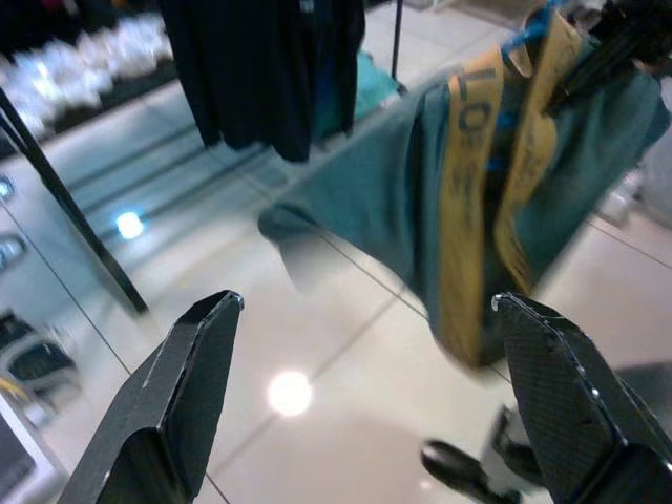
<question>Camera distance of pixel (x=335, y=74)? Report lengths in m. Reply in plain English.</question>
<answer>1.088 metres from the camera.</answer>
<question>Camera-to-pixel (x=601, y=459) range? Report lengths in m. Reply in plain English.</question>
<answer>It's about 0.068 metres away.</answer>
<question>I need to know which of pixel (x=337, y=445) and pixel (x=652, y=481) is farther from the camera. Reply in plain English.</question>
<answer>I think pixel (x=337, y=445).</answer>
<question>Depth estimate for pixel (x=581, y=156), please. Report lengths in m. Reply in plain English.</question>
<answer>Pixel (x=581, y=156) sits about 0.305 metres away.</answer>
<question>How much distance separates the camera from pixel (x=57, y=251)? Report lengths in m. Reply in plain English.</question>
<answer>Roughly 1.069 metres.</answer>
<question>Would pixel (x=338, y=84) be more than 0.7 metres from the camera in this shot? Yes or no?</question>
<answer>yes</answer>
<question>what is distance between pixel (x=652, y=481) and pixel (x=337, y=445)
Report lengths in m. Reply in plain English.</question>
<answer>I get 0.842 metres.</answer>
